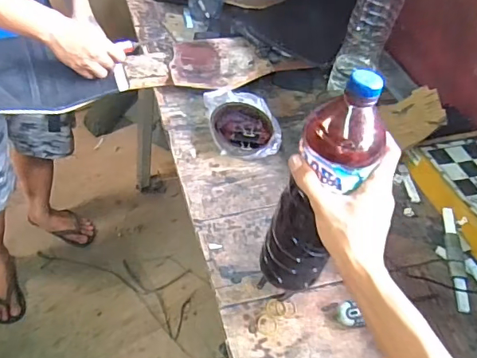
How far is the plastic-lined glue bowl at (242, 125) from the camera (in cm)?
92.4
